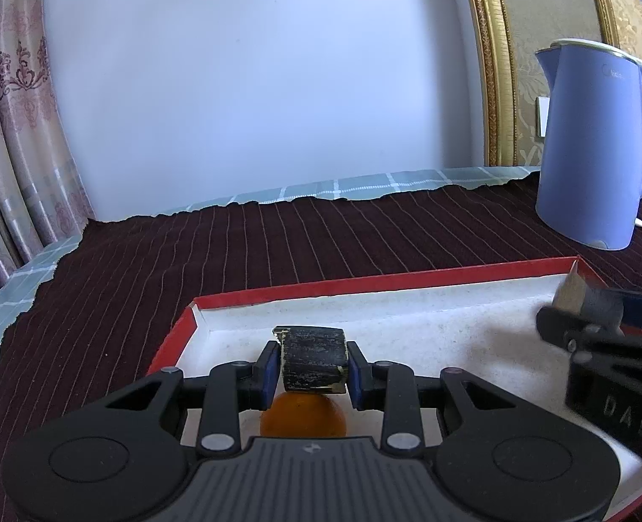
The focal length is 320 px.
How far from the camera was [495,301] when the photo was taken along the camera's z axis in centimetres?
21.8

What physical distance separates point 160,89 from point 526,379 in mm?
943

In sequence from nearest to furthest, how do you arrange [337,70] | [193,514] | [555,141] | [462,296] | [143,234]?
[193,514], [462,296], [555,141], [143,234], [337,70]

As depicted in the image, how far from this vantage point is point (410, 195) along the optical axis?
410 millimetres

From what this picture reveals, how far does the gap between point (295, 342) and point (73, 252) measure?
0.570 metres

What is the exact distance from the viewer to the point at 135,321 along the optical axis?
272mm

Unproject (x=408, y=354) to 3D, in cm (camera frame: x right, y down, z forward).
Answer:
(5.8, 6.1, 19.8)

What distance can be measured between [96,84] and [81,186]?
1.201 ft

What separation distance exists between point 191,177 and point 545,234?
0.840m

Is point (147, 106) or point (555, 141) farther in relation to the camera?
point (147, 106)

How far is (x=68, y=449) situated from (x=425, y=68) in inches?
31.30

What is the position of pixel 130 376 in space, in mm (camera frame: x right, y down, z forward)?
(-153, 92, 211)

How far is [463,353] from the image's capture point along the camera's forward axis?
0.188 meters

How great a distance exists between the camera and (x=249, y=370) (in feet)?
0.347

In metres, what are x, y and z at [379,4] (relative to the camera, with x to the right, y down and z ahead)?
(0.136, -0.579, 0.532)

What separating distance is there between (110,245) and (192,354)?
0.376 metres

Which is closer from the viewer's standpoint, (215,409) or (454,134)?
(215,409)

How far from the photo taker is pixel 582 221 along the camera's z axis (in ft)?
0.876

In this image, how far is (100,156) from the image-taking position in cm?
80.4

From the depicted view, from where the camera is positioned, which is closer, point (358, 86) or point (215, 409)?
point (215, 409)

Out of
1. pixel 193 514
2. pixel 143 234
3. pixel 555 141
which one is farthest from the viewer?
pixel 143 234

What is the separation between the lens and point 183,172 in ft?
2.678

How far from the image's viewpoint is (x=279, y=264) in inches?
12.68
